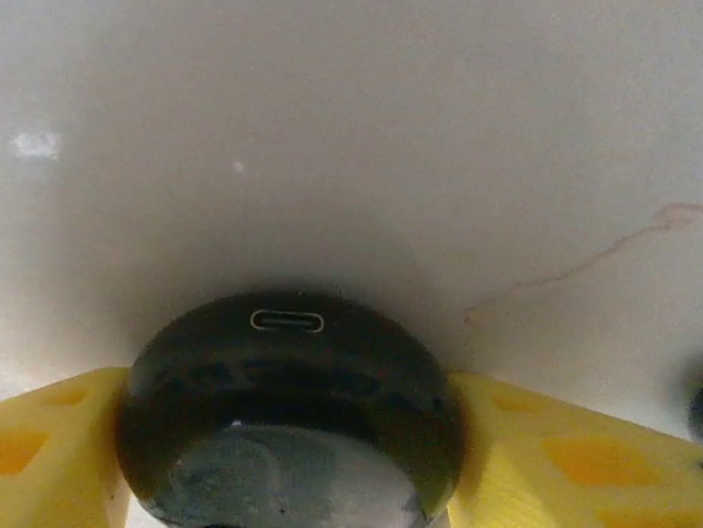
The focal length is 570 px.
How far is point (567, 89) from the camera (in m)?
0.061
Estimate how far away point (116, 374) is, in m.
0.086
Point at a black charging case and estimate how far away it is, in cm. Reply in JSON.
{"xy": [283, 415], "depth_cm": 6.8}
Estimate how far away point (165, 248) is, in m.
0.078
